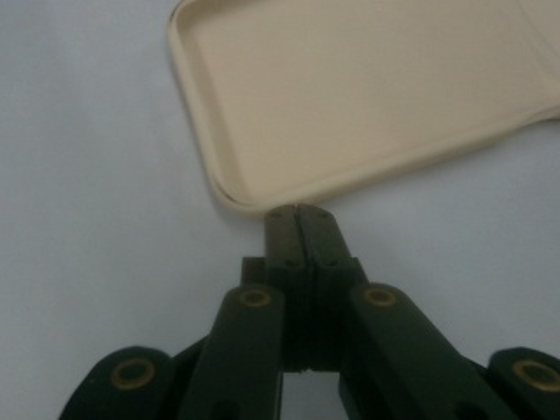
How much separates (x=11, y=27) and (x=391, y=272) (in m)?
0.165

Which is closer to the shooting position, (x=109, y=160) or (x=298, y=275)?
(x=298, y=275)

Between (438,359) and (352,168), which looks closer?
(438,359)

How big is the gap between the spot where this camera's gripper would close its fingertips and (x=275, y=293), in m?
0.046

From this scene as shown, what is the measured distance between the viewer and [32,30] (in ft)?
0.458

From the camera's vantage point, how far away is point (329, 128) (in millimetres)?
124

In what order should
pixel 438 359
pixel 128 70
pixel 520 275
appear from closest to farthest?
pixel 438 359, pixel 520 275, pixel 128 70

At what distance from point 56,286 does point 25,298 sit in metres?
0.011

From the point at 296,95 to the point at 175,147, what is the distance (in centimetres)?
4.4

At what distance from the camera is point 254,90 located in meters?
0.129

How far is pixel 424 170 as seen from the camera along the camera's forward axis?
119mm

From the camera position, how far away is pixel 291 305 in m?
0.073

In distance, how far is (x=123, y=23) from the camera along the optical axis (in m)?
0.138

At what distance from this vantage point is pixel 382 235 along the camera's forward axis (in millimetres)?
116

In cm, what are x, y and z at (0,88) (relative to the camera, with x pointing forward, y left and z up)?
(13.6, 10.4, 4.5)

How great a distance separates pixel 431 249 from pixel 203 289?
0.069 m

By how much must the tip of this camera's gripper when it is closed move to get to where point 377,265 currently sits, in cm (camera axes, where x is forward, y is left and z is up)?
(0.2, -2.5, -1.0)

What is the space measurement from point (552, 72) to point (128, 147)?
0.455 ft

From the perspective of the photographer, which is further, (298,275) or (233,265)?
(233,265)

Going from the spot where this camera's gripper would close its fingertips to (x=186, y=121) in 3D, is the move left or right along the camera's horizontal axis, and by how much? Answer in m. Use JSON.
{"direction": "left", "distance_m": 0.035}

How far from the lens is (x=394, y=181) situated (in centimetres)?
11.9

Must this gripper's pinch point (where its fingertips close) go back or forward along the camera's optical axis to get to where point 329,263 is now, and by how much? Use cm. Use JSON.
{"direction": "back", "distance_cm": 4.0}

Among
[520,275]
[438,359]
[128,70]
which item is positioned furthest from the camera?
[128,70]

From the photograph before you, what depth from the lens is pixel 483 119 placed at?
12.1 centimetres

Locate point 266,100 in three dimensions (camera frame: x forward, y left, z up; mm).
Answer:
(128, 5, 37)

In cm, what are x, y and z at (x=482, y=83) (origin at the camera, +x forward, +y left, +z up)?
(12.3, -6.4, 4.0)

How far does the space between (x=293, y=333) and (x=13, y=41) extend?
0.152 m
